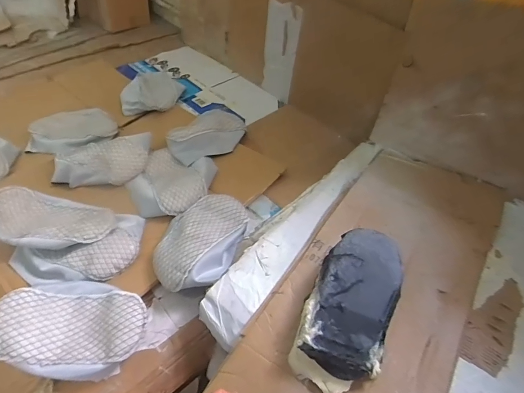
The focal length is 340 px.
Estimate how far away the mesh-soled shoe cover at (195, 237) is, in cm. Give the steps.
Opposite edges: (229, 195), (171, 291)
Actual span ≈ 29.2 cm
Apparent span = √((229 − 171)² + (291 − 195)²) = 112 px
Depth = focal length × actual span / apparent span = 340 × 29.2 / 112 = 88.6 cm
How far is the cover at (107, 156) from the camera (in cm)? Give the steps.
Opposite edges: (54, 171), (148, 156)
Actual span ≈ 29.8 cm
Apparent span = √((148 − 54)² + (171 − 156)²) = 95 px
Depth = focal length × actual span / apparent span = 340 × 29.8 / 95 = 106.7 cm
